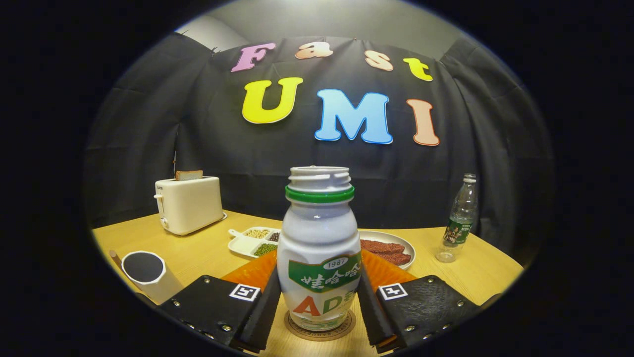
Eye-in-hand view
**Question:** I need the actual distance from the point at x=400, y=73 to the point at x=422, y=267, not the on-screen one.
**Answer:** About 102.6 centimeters

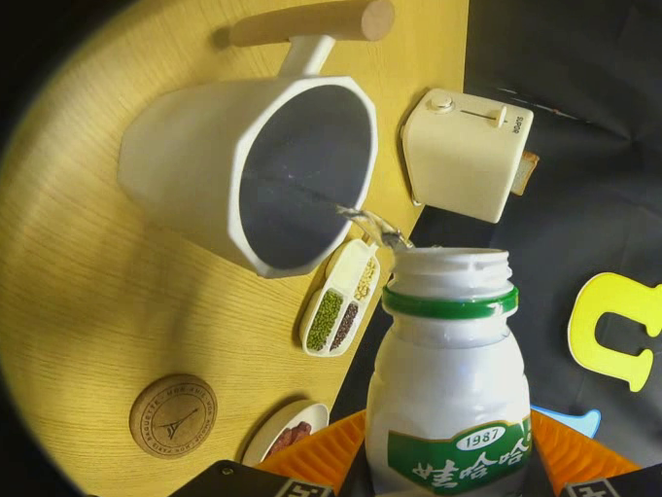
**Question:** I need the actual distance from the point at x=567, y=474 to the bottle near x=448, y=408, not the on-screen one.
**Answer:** About 4.9 centimeters

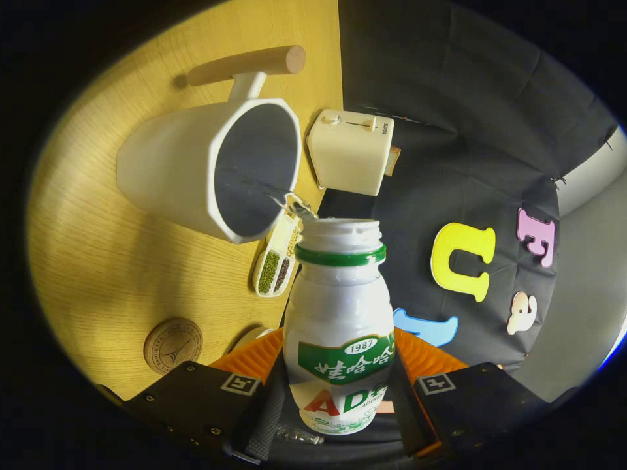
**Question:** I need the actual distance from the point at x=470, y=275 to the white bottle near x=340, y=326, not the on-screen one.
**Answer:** About 82.1 centimeters

